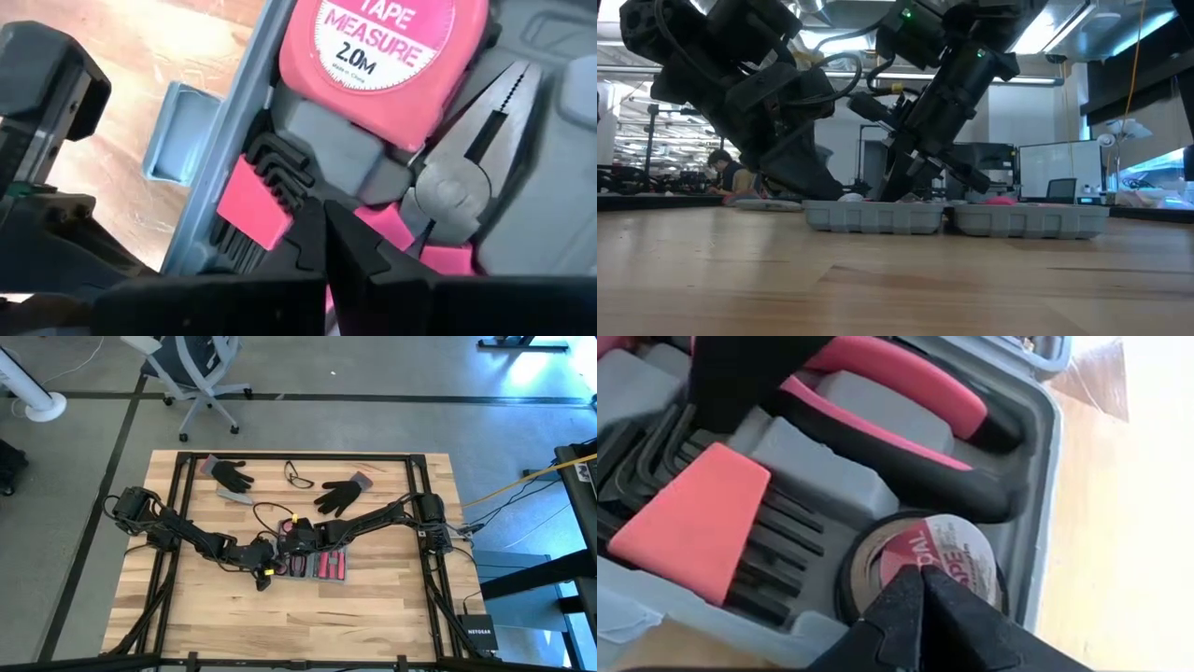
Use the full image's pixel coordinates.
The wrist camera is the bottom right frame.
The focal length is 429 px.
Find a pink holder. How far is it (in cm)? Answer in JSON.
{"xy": [693, 516], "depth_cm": 10.3}
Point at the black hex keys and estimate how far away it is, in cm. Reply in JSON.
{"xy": [679, 438], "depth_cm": 11.5}
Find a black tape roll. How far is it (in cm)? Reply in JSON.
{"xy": [950, 556], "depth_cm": 11.1}
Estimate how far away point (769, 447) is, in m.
0.119
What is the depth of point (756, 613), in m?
0.106
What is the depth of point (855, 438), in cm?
12.6
